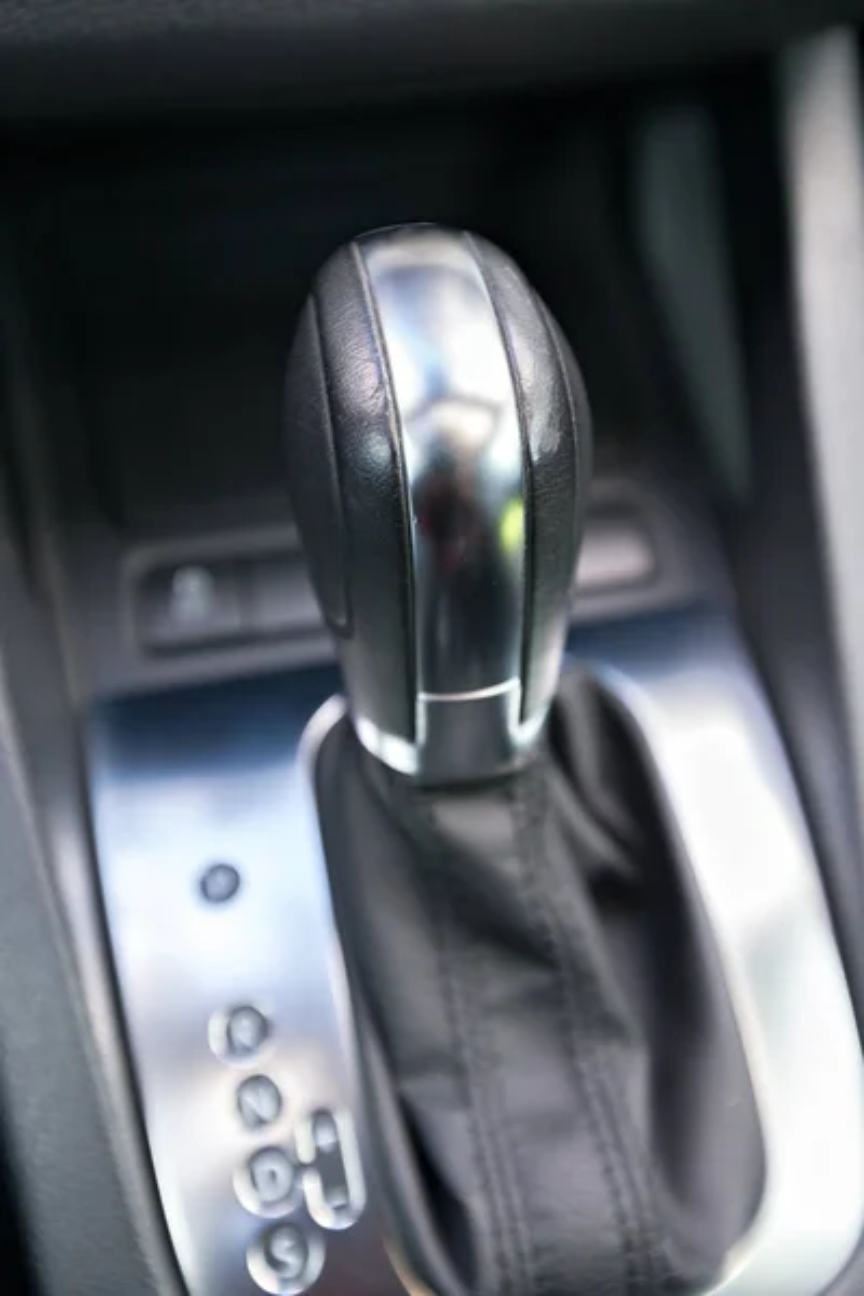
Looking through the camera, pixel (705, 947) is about 16.4 inches away.
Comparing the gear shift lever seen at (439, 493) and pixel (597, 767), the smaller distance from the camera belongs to the gear shift lever seen at (439, 493).
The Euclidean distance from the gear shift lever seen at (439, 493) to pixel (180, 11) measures 4.6 inches.
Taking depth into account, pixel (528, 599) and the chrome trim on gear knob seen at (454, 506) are 1.1 inches apart.
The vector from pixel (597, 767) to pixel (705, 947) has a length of 1.8 inches.
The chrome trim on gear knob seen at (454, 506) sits 13.2 inches from the camera.
